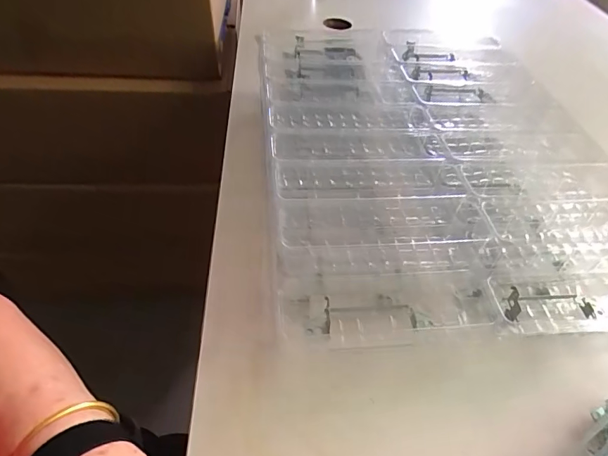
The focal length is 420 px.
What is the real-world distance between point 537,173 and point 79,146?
36.58 inches

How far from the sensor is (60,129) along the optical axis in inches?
38.27

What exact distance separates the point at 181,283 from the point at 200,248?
0.482ft

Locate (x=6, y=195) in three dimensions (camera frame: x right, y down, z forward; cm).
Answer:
(-69.1, -7.4, 103.2)

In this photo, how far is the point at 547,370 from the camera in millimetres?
311

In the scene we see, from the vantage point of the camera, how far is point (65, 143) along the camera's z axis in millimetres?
972

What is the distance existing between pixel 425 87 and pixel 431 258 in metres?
0.268

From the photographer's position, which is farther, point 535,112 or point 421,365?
point 535,112

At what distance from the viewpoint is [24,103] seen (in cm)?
95.2

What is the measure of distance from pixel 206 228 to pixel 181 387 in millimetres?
539

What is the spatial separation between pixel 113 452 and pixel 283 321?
14.8cm

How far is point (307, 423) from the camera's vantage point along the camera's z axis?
30.2cm

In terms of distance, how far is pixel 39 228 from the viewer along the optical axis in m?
1.083

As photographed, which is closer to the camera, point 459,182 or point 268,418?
point 268,418

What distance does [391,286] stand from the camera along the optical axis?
0.344m

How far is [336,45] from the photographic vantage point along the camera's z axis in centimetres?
55.1

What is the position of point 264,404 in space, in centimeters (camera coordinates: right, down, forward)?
(-2.9, 13.2, 30.8)

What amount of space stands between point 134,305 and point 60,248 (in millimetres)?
234

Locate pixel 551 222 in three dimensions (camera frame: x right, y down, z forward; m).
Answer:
(0.224, -0.005, 0.362)

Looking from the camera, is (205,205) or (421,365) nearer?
(421,365)

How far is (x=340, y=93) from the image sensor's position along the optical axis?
500 mm

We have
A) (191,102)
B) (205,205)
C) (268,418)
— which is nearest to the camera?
(268,418)

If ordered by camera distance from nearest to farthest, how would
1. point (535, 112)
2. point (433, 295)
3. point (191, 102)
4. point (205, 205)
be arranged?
point (433, 295) < point (535, 112) < point (191, 102) < point (205, 205)
